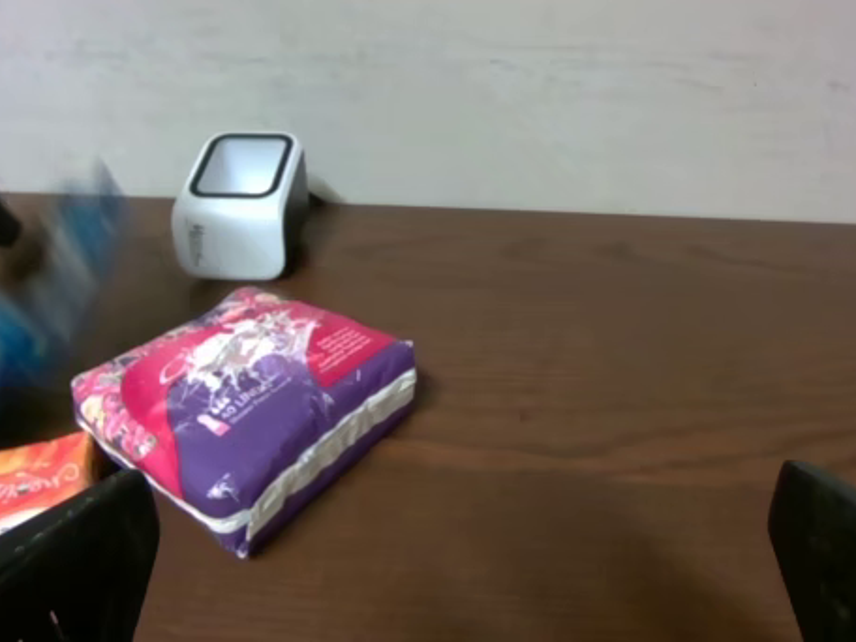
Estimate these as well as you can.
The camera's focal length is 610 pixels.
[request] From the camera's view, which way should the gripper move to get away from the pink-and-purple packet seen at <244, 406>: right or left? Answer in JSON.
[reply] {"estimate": "right"}
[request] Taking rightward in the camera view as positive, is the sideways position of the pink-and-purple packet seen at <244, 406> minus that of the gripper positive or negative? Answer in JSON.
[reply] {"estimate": "negative"}
